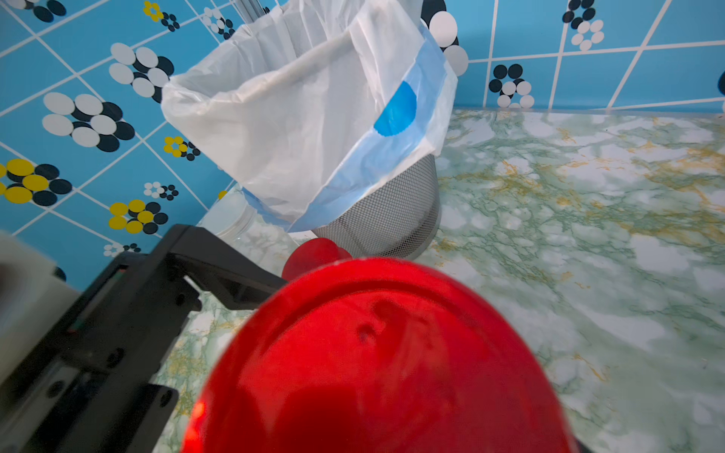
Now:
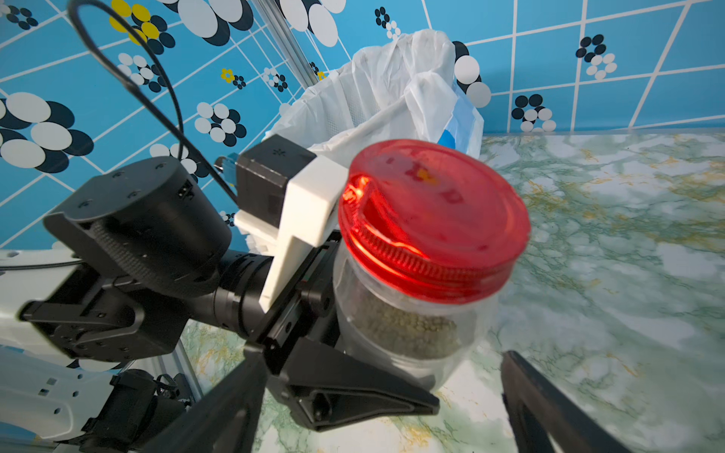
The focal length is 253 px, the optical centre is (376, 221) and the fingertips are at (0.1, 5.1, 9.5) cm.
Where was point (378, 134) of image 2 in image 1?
[313, 84]
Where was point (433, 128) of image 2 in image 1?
[389, 78]
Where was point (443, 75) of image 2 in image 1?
[406, 7]
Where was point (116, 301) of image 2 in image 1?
out of view
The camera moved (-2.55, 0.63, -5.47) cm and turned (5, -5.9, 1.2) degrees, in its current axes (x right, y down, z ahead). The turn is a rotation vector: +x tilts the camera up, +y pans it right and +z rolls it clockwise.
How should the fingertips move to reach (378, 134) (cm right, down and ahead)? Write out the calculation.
Match in image 1: (313, 84)
Lens distortion: small
Without the rotation = (313, 84) rotated by (-5, 5.9, -1.2) degrees = (340, 115)
Parallax in x = 340 - 378 = -38 px
Pixels from centre = 340 - 376 = -36 px
Depth = (focal length * move right - pixels from centre * move ahead) / parallax = (253 * (-2.55) - (-36) * (-5.47)) / (-38) = (-645.15 - 196.92) / (-38) = -842.07 / (-38) = 22.2 cm
Right of the camera ≈ 0.2 cm
Down from the camera ≈ -7.1 cm
Offset = (right, down, depth) - fingertips = (0.2, -7.1, 22.2) - (0.1, 5.1, 9.5) = (0.1, -12.2, 12.7) cm
Is that point where the fingertips would close? no
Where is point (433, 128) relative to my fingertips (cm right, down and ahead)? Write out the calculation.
Match in image 1: (389, 78)
Lens distortion: small
Without the rotation = (389, 78) rotated by (-5, 5.9, -1.2) degrees = (412, 104)
Parallax in y = 104 - 128 = -24 px
Pixels from centre = 104 - 221 = -117 px
Depth = (focal length * move down - pixels from centre * move ahead) / parallax = (253 * 0.63 - (-117) * (-5.47)) / (-24) = (159.39 - 639.99) / (-24) = -480.6 / (-24) = 20.0 cm
Right of the camera ≈ 4.5 cm
Down from the camera ≈ -6.9 cm
Offset = (right, down, depth) - fingertips = (4.5, -6.9, 20.0) - (0.1, 5.1, 9.5) = (4.4, -12.0, 10.5) cm
Is that point where the fingertips would close? no
